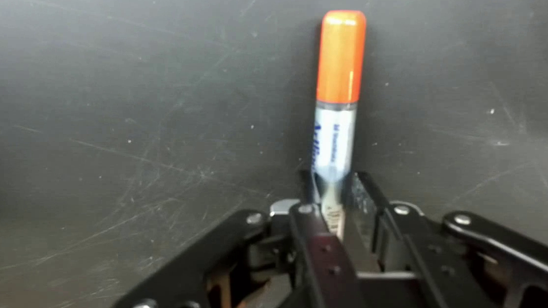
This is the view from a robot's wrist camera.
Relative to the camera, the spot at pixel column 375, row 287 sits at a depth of 92 mm.
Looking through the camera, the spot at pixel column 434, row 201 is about 185 mm away.
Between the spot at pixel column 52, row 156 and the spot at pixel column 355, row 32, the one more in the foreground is the spot at pixel column 355, row 32.
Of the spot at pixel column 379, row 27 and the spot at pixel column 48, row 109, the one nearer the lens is the spot at pixel column 379, row 27.
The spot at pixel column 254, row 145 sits 182 mm from the camera.
